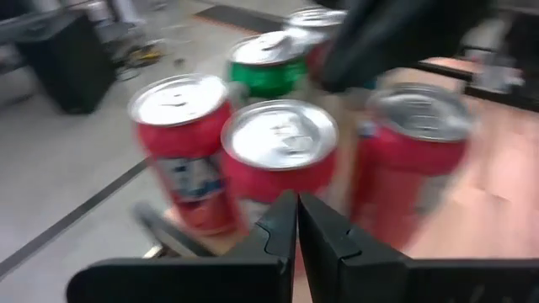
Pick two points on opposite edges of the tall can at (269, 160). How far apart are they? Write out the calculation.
True size ~ 5.9 cm
Opposite edges: (226, 175), (337, 138)
Apparent size = sqrt((337 - 226)**2 + (175 - 138)**2) = 117 px
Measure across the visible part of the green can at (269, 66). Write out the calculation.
True size ~ 5.9 cm
Opposite edges: (228, 69), (304, 64)
Apparent size = sqrt((304 - 228)**2 + (69 - 64)**2) = 76 px
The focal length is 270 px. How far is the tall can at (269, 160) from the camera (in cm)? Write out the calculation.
Depth = focal length * true size / apparent size = 270 * 5.9 / 117 = 13.6 cm
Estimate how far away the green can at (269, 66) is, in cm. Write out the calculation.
Depth = focal length * true size / apparent size = 270 * 5.9 / 76 = 21.0 cm
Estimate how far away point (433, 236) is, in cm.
37.8
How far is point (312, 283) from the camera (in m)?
0.081
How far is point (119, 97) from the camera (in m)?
2.145
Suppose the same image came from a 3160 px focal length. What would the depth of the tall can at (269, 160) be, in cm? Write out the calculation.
Depth = focal length * true size / apparent size = 3160 * 5.9 / 117 = 159.4 cm
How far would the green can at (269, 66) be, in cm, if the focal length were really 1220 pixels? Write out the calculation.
Depth = focal length * true size / apparent size = 1220 * 5.9 / 76 = 94.7 cm
